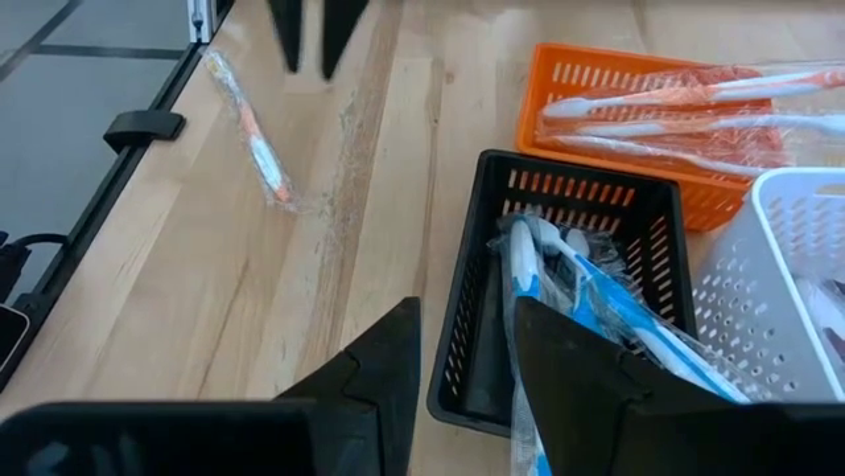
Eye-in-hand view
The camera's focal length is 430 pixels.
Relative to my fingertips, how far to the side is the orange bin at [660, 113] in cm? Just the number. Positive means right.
14
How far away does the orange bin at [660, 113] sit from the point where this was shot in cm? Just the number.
28
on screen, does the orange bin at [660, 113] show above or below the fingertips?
above
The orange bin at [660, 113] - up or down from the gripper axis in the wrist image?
up
